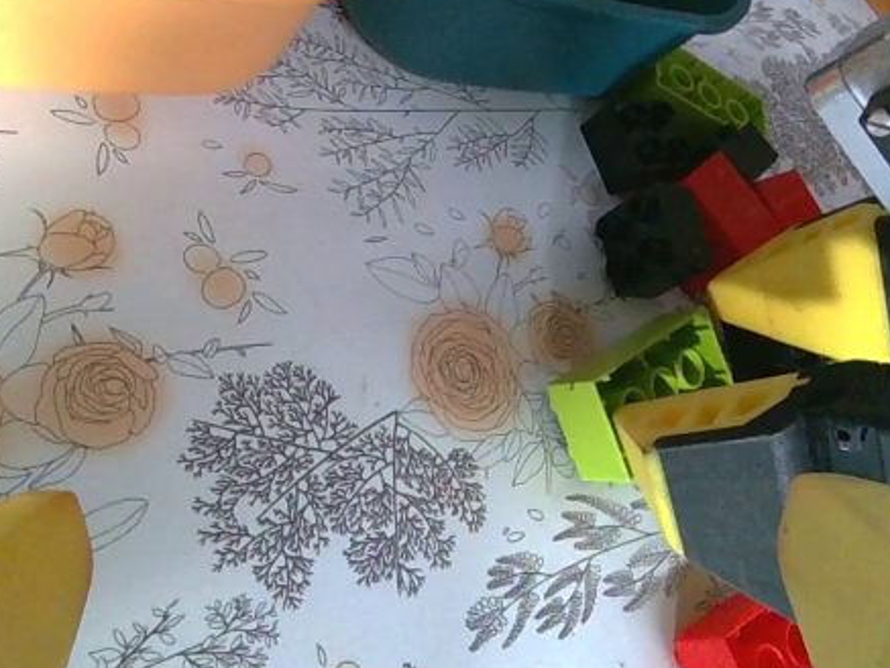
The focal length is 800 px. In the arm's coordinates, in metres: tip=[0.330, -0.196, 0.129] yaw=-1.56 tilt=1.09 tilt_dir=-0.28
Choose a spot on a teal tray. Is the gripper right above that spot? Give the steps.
Teal tray: at (575, 29)
Going straight down, the gripper lands at: (191, 623)
Gap right in the image ≈ 0.086 m
Gap up in the image ≈ 0.174 m
Image right, in the arm's axes = (cos(yaw), sin(yaw)) = (cos(-1.56), sin(-1.56)) = (0.011, -1.000)
Image up, in the arm's axes = (-sin(yaw), cos(yaw)) = (1.000, 0.011)
Move = gap right * image right + gap up * image up = 0.086 * (0.011, -1.000) + 0.174 * (1.000, 0.011) = (0.175, -0.084) m
Goal = tip + move = (0.330, -0.196) + (0.175, -0.084) = (0.505, -0.280) m
Length of the move = sqrt(0.175^2 + (-0.084)^2) = 0.194 m
Lined up (within 0.02 m)? 0.194 >= 0.02, so no
